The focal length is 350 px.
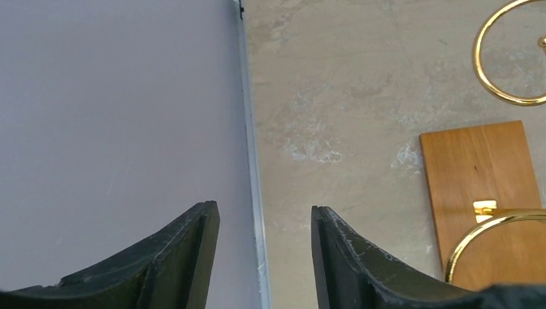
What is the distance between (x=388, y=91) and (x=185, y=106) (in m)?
0.278

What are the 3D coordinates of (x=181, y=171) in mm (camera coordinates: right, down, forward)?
(-95, 17, 367)

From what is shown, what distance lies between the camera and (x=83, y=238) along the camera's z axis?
23.5cm

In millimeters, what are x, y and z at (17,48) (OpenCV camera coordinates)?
(-151, -63, 205)

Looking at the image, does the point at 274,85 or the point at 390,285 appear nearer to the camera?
the point at 390,285

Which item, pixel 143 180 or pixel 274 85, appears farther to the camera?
pixel 274 85

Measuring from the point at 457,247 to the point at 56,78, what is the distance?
44.3 cm

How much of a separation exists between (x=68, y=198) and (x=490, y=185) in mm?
441

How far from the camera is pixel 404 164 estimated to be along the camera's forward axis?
46.5 centimetres

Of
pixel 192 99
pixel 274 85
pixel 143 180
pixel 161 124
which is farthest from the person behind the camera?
pixel 274 85

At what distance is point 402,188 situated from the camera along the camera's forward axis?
18.19 inches

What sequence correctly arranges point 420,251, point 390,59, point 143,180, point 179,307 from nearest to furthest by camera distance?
point 179,307, point 143,180, point 420,251, point 390,59

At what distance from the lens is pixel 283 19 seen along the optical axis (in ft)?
1.772

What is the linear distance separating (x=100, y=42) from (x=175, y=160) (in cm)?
13.2

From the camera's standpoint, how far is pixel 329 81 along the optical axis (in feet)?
1.664

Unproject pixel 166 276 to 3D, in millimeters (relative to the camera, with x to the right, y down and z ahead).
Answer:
(-25, 28, 82)

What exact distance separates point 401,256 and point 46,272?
39.3 cm

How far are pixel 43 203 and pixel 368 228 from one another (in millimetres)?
376

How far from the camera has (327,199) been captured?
1.592 feet

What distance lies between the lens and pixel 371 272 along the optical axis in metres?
0.077

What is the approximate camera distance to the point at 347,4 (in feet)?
1.692

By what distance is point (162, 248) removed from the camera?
92 mm

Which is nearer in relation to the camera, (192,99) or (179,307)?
(179,307)
